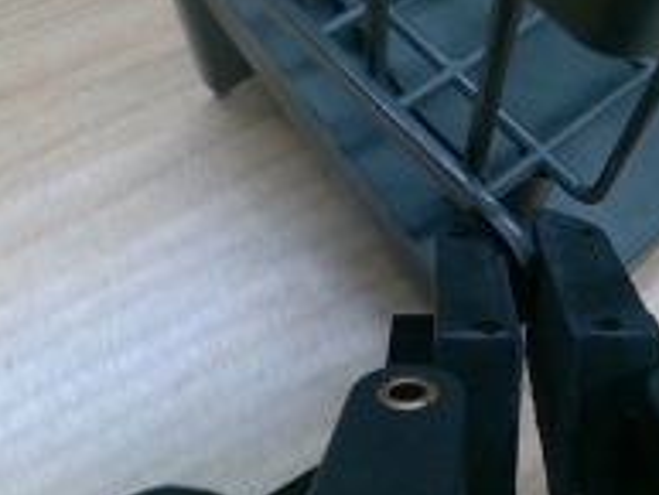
From the lens, pixel <595, 404> is about 3 inches away.
Checking pixel <93, 220> against pixel <257, 489>, the one with less depth is pixel <257, 489>.
As far as I can tell, pixel <329, 336> is 6 inches from the camera.
